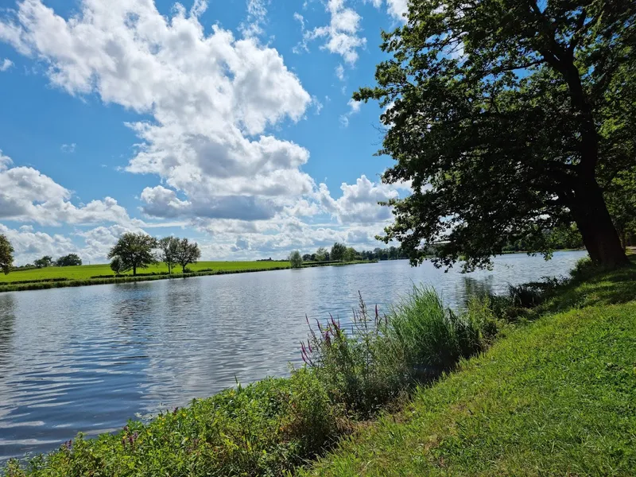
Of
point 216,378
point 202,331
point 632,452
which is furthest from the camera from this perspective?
point 202,331

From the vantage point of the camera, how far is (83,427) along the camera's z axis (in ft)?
33.6

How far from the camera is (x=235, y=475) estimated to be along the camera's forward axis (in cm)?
544

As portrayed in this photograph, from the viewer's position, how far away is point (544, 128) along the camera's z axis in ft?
52.4

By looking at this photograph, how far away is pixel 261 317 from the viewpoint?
2747cm

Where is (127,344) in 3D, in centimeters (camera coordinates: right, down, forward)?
(-1004, 560, 2062)

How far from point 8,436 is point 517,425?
11714 millimetres

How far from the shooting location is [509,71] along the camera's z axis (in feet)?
58.8

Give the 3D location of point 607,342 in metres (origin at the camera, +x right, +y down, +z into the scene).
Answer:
(5.30, 1.90, 7.15)

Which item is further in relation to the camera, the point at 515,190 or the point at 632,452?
the point at 515,190

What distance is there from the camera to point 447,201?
1798 centimetres

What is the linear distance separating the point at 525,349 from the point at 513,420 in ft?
12.0

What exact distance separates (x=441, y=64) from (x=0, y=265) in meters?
84.4

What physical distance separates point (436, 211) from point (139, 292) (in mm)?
52731

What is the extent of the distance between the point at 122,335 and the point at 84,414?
1304cm

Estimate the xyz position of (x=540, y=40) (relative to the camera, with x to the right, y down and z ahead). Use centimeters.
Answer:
(889, -788, 1559)

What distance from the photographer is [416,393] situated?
25.5 feet

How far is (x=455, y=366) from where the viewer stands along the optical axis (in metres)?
9.16

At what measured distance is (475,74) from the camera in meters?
17.1

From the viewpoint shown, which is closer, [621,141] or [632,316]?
[632,316]

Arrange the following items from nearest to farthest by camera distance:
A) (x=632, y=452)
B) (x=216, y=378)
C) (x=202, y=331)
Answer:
(x=632, y=452) → (x=216, y=378) → (x=202, y=331)

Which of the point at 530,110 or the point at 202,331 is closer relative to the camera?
the point at 530,110

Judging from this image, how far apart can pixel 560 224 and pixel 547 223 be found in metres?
0.90
